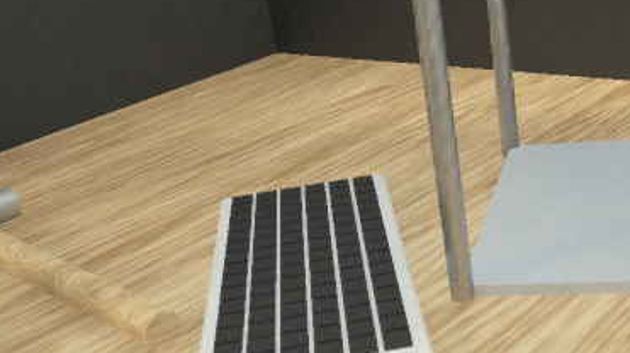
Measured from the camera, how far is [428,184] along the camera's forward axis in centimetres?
83.8

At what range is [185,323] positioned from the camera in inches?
26.50

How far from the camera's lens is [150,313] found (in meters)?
0.637

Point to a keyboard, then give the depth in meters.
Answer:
[308, 297], 0.645 meters

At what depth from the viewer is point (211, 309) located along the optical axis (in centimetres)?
65.3

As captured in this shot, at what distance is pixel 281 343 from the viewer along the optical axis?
1.930 ft

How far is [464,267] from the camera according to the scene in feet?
2.054

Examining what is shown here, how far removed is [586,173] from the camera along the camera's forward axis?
78.1cm
